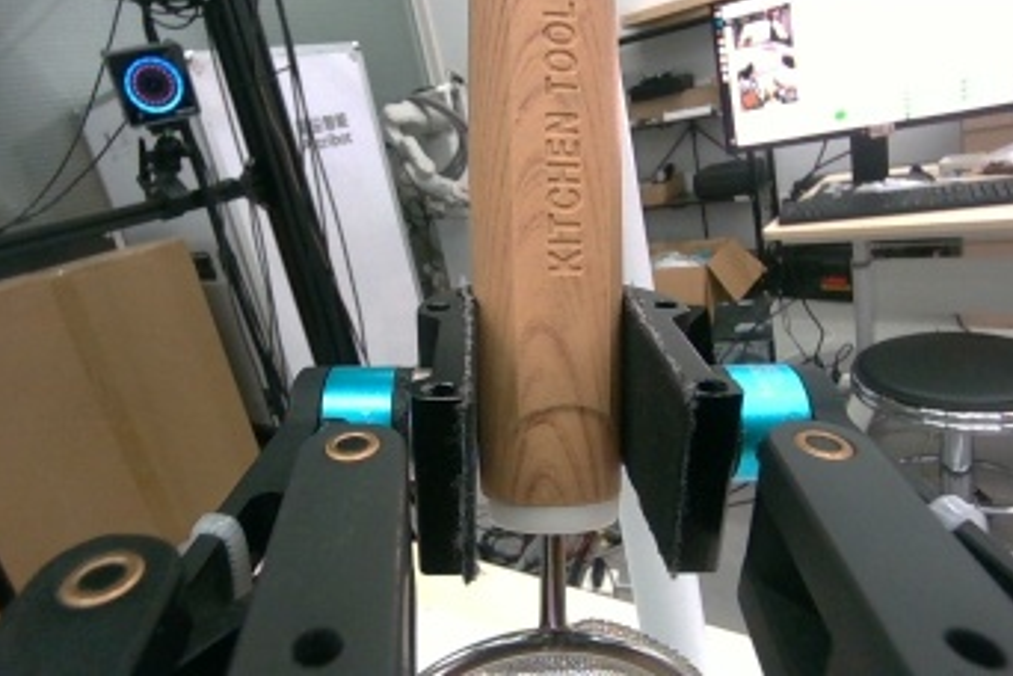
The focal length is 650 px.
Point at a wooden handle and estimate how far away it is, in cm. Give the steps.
Location: (543, 4)
Endpoints: (475, 249), (620, 249)
Apparent span = 620 - 475 = 145 px
Real span ≈ 2.3 cm
Distance from the camera = focal length × real span / apparent span = 650 × 2.3 / 145 = 10.3 cm
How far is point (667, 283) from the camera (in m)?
2.498
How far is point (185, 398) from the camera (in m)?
1.974
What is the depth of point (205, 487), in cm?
200.2
